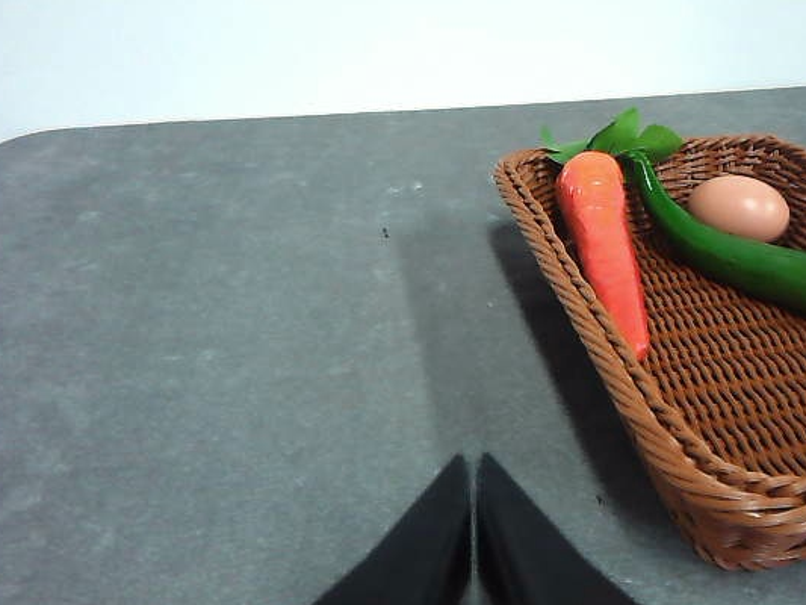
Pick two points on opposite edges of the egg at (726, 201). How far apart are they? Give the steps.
Physical size ≈ 5.7 cm
Opposite edges: (692, 192), (788, 218)
Size in pixels = √((788 - 692)² + (218 - 192)²) = 99 px
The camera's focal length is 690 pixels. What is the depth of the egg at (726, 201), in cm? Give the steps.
Distance = focal length · physical size / size in pixels = 690 · 5.7 / 99 = 39.7 cm
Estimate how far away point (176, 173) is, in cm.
57.7
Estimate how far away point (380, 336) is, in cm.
37.3
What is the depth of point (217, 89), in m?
0.676
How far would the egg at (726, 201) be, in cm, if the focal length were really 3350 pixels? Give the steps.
Distance = focal length · physical size / size in pixels = 3350 · 5.7 / 99 = 192.9 cm
